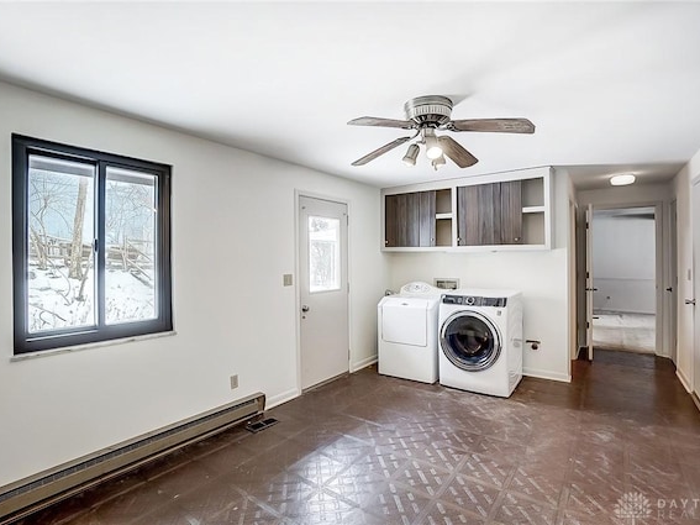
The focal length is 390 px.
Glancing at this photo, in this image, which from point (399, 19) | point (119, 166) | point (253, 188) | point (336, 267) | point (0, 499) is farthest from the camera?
point (336, 267)

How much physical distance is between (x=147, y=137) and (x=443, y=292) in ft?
11.1

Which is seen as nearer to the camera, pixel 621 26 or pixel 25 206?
pixel 621 26

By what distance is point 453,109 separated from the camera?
8.03ft

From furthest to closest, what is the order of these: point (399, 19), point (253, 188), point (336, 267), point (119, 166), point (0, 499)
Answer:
point (336, 267) > point (253, 188) > point (119, 166) > point (0, 499) > point (399, 19)

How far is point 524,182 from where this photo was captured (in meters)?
4.29

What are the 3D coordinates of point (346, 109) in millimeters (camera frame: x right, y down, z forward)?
(-22, -972, 2446)

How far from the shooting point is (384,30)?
62.6 inches

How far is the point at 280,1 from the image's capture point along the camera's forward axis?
142 centimetres

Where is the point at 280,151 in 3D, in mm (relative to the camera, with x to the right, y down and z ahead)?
(-610, -985, 3424)

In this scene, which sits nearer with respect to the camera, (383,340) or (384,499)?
(384,499)

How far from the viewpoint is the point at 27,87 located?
7.05 feet

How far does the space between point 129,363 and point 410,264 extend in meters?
3.63

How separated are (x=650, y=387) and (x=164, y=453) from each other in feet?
15.0

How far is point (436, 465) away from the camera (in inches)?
100

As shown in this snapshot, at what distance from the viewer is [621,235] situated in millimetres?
9270

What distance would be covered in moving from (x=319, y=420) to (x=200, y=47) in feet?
9.25

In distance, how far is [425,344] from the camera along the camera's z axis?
4.24 metres

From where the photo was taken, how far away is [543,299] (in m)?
4.31

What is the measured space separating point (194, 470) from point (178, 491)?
0.74 feet

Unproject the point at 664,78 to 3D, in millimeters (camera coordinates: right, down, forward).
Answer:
(1660, -969, 1999)

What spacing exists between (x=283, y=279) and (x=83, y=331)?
170 cm

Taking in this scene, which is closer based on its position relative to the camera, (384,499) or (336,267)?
(384,499)
